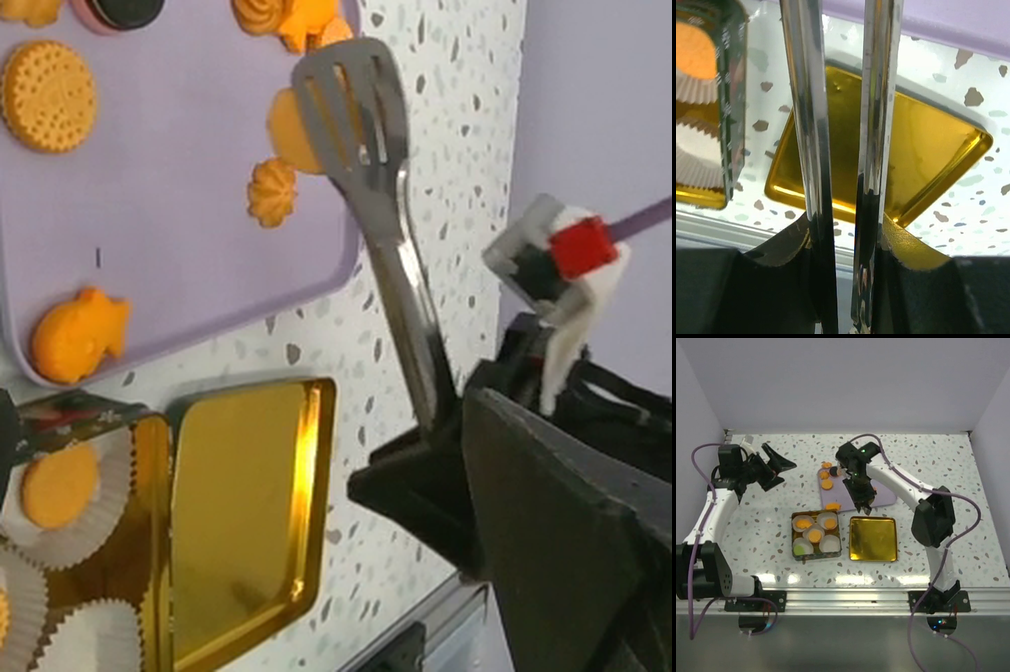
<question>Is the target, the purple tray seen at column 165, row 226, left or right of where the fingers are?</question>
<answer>left</answer>
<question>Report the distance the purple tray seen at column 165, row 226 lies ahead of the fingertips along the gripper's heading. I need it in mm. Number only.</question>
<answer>221</answer>
